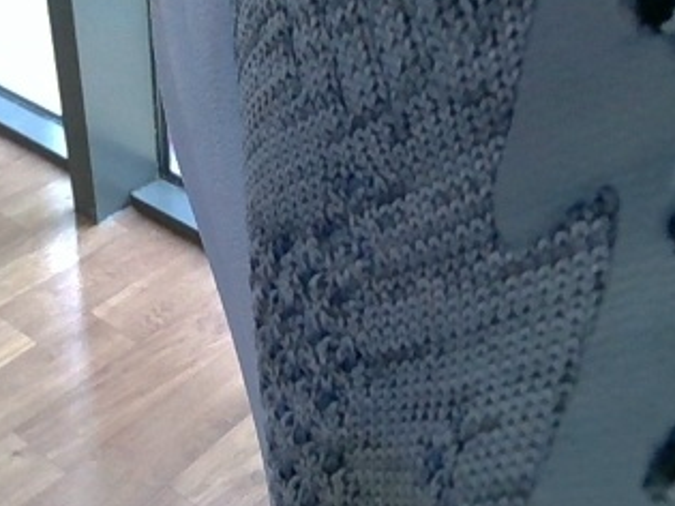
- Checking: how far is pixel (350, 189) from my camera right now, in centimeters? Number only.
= 7.6
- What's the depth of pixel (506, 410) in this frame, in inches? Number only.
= 2.5
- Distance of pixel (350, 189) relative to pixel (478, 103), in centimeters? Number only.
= 1.3
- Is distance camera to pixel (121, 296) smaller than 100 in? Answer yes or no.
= yes
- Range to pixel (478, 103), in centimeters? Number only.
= 7.0
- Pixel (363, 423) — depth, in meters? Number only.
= 0.074
